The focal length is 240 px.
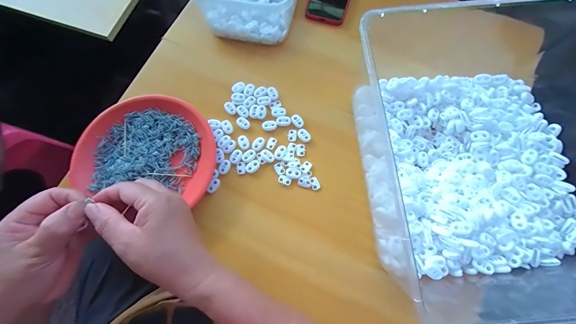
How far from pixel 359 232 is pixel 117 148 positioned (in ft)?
1.223

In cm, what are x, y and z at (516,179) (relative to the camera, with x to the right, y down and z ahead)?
(29.8, 2.3, 31.8)

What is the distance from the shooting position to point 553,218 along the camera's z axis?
0.311m

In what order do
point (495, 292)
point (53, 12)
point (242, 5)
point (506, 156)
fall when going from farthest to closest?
1. point (53, 12)
2. point (242, 5)
3. point (506, 156)
4. point (495, 292)

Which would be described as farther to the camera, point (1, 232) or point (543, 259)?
point (543, 259)

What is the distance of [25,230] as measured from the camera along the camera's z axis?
21.7 cm

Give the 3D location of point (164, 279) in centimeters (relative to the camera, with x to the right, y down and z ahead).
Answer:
(-10.6, 10.0, 20.8)

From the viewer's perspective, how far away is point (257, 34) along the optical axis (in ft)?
1.301

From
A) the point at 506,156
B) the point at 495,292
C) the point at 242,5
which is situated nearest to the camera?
the point at 495,292

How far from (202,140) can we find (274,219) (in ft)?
0.511

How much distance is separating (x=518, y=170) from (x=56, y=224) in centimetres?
52.3

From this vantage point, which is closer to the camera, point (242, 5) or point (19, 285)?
point (19, 285)

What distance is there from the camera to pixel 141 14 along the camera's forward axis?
0.699m

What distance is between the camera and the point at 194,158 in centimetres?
36.0

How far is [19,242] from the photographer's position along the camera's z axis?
8.40 inches

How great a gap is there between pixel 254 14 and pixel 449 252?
0.440m

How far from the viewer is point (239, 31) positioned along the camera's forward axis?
389 mm

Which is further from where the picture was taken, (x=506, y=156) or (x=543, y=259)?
(x=506, y=156)

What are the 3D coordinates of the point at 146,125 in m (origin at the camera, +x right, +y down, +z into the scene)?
(-0.212, -0.054, 0.365)

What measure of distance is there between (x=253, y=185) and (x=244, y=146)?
2.35 inches

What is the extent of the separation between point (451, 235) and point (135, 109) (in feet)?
1.509

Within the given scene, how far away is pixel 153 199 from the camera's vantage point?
0.221 metres

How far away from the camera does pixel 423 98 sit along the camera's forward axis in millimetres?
356
